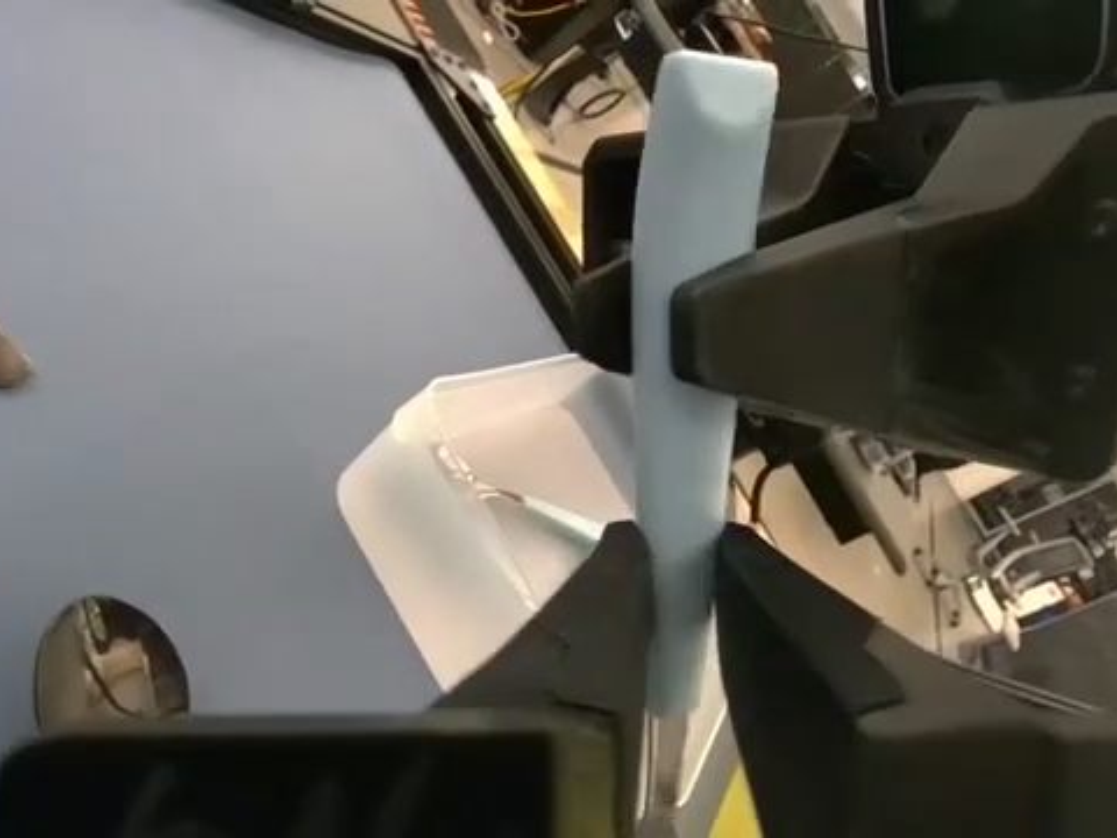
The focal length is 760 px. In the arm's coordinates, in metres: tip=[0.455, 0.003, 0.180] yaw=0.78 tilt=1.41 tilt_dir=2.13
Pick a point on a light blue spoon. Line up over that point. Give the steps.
Light blue spoon: pixel (682, 478)
Spot straight below the gripper: below the image
Offset right in the image ≈ -0.015 m
Offset up in the image ≈ -0.002 m
Image right, in the arm's axes = (cos(yaw), sin(yaw)) = (cos(0.78), sin(0.78)) = (0.711, 0.703)
Image up, in the arm's axes = (-sin(yaw), cos(yaw)) = (-0.703, 0.711)
Move = offset right × image right + offset up × image up = -0.015 × (0.711, 0.703) + (-0.002) × (-0.703, 0.711) = (-0.009, -0.012) m
Target = tip + move = (0.455, 0.003) + (-0.009, -0.012) = (0.446, -0.009) m
Length of the move = √((-0.009)² + (-0.012)²) = 0.015 m
Lined up already (within 0.02 m)? 0.015 < 0.02, so yes
